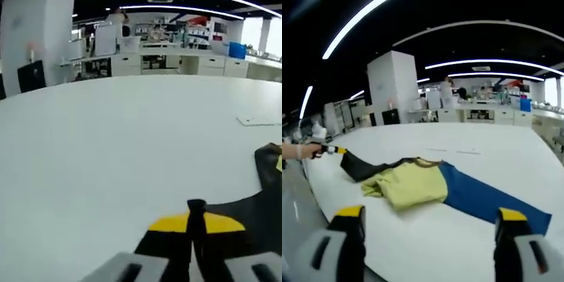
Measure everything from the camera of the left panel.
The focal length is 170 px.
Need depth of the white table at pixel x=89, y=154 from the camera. ~376 millimeters
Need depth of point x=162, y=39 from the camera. ~5089 millimeters
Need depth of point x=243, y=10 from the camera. ~4158 millimeters
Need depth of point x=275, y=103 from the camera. ~576 millimeters
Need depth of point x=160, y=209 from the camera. ~249 millimeters
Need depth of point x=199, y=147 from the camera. ~369 millimeters
